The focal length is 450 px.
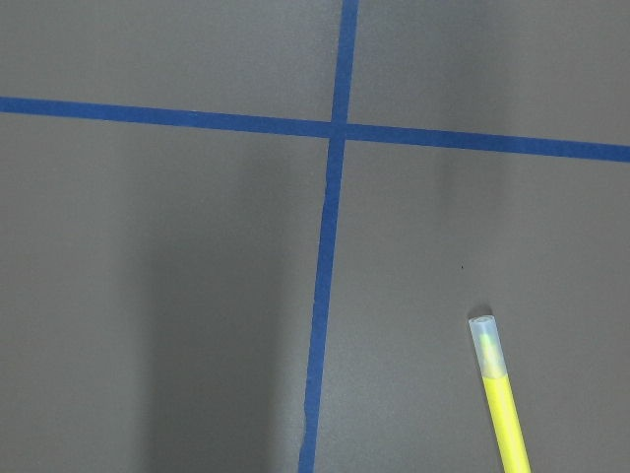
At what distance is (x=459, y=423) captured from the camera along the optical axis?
0.29 metres

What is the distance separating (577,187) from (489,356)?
0.390 ft

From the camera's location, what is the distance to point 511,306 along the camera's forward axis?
0.29 meters

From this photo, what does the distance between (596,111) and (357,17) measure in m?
0.16

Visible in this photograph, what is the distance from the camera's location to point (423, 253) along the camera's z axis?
0.953ft

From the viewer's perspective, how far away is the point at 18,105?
0.30m

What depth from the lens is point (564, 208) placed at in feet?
0.94

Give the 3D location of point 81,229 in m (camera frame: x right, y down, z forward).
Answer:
(-0.155, -0.004, 0.300)

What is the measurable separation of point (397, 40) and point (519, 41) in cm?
7.5

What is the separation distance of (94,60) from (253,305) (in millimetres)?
190

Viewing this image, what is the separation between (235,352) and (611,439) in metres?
0.25

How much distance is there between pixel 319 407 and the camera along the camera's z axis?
298 mm

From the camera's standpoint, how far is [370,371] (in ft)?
0.97

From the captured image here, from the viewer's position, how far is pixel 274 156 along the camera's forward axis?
11.49 inches

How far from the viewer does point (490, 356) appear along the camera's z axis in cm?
28.4

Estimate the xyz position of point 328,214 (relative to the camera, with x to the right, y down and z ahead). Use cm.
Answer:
(0.8, -1.3, 29.2)

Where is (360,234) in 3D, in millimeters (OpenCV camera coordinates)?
(29, 0, 292)

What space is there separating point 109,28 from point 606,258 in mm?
350
